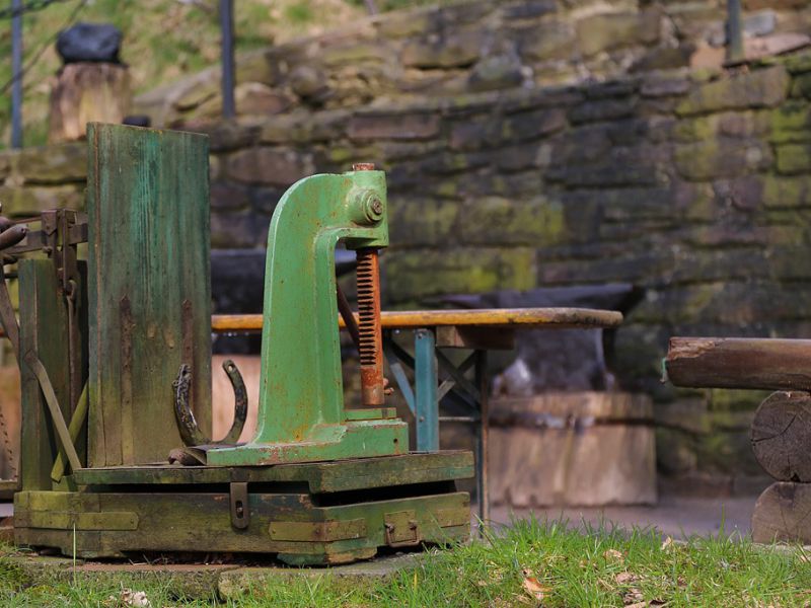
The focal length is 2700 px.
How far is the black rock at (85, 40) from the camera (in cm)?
1618.7
